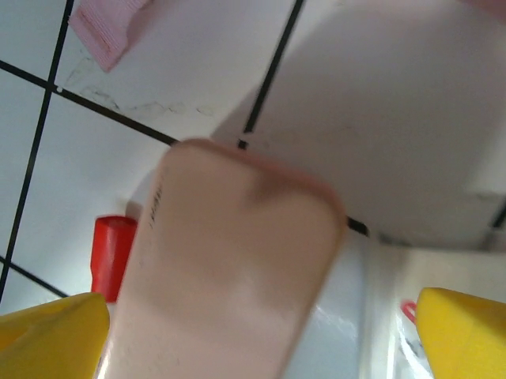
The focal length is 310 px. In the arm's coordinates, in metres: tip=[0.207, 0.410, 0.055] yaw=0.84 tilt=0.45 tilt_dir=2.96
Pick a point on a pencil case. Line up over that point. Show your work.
Pencil case: at (229, 268)
Spot straight below the gripper: (268, 291)
Gap right in the image ≈ -0.013 m
Gap up in the image ≈ 0.007 m
Image right, in the arm's axes = (cos(yaw), sin(yaw)) = (cos(0.84), sin(0.84)) = (0.667, 0.745)
Image up, in the arm's axes = (-sin(yaw), cos(yaw)) = (-0.745, 0.667)
Move = gap right × image right + gap up × image up = -0.013 × (0.667, 0.745) + 0.007 × (-0.745, 0.667) = (-0.014, -0.005) m
New position = tip + move = (0.207, 0.410) + (-0.014, -0.005) = (0.193, 0.405) m
Length of the move = √((-0.014)² + (-0.005)²) = 0.015 m
Already lined up (within 0.02 m)? 0.015 < 0.02, so yes
